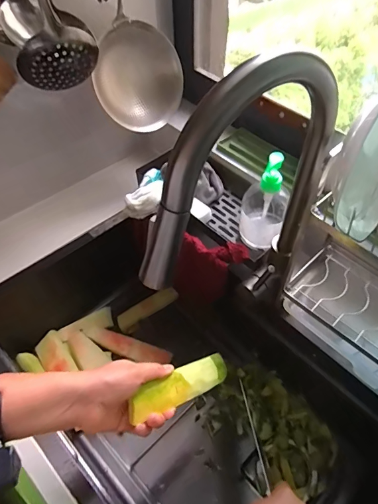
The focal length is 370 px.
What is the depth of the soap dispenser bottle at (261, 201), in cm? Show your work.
Edges: (277, 151), (252, 248)
Real size ≈ 16.0 cm
Size in the image = √((277 − 252)² + (248 − 151)²) = 100 px
Depth = focal length × real size ÷ size in the image = 370 × 16.0 ÷ 100 = 59.2 cm
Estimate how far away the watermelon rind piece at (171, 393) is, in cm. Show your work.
Edges: (128, 411), (225, 364)
Real size ≈ 14.4 cm
Size in the image = √((225 − 128)² + (411 − 364)²) = 108 px
Depth = focal length × real size ÷ size in the image = 370 × 14.4 ÷ 108 = 49.3 cm
